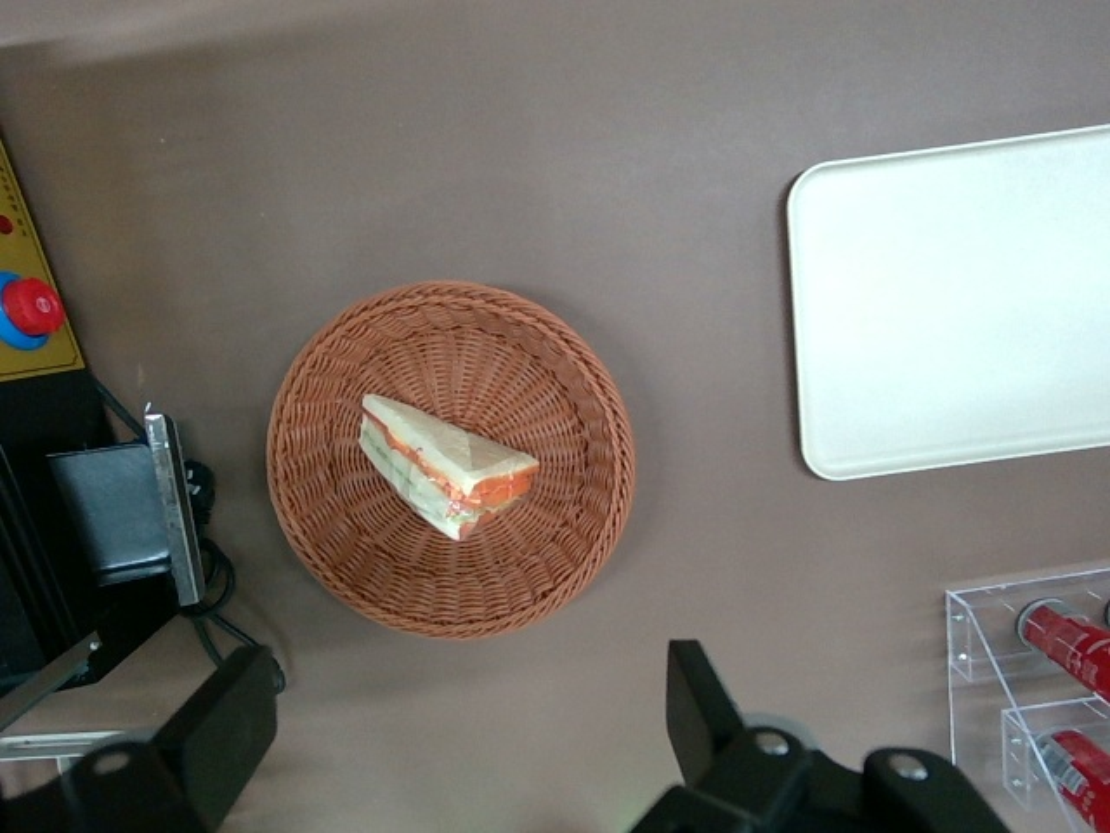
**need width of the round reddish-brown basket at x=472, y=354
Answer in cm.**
about 29 cm

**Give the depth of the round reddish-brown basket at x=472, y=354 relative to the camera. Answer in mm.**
about 555 mm

